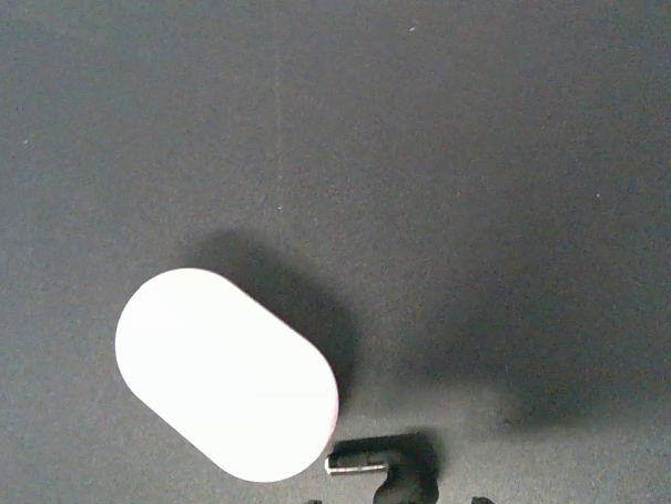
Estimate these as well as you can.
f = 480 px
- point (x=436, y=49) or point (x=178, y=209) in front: Point (x=436, y=49)
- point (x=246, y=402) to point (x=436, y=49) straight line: 10.9 centimeters
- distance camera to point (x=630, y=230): 11.6 centimeters
